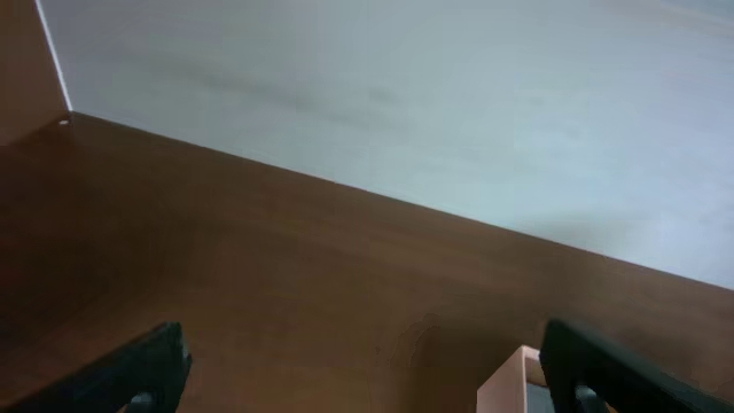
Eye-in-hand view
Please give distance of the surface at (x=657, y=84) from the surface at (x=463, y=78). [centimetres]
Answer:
24.7 cm
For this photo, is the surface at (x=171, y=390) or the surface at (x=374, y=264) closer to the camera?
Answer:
The surface at (x=171, y=390)
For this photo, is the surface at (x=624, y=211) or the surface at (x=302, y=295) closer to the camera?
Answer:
The surface at (x=302, y=295)
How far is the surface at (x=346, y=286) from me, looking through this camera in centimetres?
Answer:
48.6 cm
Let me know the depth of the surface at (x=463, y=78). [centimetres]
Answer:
51.1 cm
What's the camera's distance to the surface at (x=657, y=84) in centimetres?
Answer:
47.8 cm
